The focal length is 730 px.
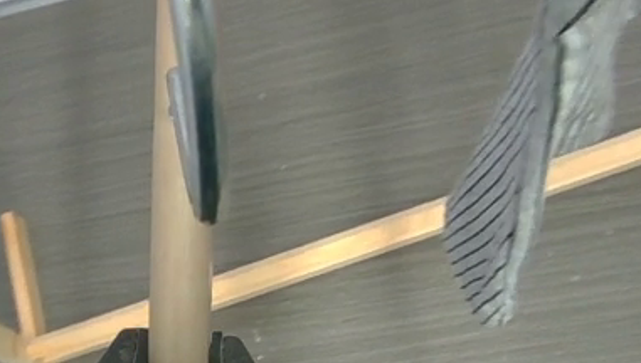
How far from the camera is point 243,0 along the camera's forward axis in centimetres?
70.1

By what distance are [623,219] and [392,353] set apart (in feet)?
0.637

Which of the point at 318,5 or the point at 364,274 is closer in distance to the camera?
the point at 364,274

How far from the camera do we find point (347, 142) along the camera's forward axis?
24.82 inches

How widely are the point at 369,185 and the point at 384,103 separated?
75 millimetres

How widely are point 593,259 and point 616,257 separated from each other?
16 mm

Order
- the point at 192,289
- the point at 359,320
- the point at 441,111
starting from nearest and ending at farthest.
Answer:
the point at 192,289, the point at 359,320, the point at 441,111

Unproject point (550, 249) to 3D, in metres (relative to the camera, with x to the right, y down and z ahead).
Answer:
(0.167, 0.052, 0.576)

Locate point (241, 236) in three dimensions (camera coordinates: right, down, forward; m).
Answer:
(-0.067, 0.046, 0.605)

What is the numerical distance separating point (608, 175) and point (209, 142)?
0.538 m

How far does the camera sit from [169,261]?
0.365ft

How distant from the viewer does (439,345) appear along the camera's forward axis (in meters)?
0.554

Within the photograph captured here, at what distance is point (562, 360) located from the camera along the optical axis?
0.543 metres

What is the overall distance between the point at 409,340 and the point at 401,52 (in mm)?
249

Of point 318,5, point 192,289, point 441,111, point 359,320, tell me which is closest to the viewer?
point 192,289

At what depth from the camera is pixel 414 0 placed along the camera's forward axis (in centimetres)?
67.8

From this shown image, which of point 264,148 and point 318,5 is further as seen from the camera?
point 318,5

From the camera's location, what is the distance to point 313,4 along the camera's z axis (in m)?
0.689

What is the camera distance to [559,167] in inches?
22.10

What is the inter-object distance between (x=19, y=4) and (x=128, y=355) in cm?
70.9

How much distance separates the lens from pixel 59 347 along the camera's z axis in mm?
550

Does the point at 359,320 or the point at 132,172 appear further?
the point at 132,172

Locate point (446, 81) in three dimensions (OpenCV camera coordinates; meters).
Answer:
(0.100, -0.081, 0.643)
